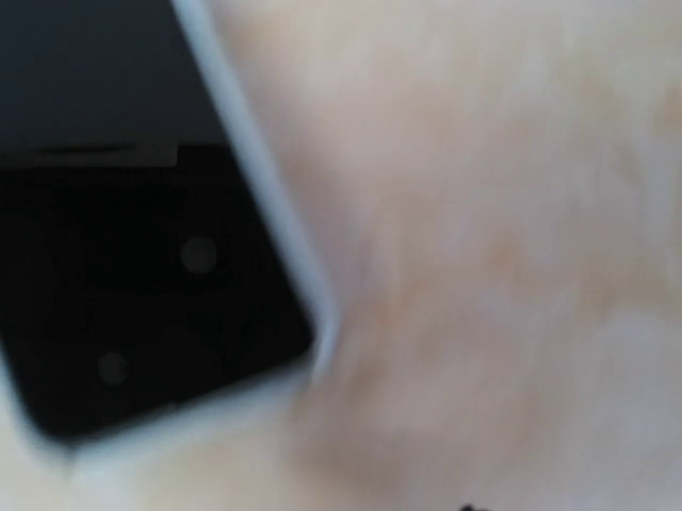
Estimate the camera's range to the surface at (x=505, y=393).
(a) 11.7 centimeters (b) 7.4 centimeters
(a)
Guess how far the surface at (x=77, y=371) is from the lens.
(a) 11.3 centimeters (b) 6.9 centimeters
(a)
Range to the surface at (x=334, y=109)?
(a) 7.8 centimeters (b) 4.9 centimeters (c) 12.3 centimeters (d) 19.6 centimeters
(c)
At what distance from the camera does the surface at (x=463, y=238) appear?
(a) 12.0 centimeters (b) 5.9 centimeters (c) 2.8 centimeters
(a)
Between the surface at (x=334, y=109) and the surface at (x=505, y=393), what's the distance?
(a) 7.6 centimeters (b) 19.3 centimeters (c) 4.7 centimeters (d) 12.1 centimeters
(a)
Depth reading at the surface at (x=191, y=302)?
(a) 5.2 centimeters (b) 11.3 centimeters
(b)
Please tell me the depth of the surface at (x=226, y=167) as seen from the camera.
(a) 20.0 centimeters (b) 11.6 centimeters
(b)
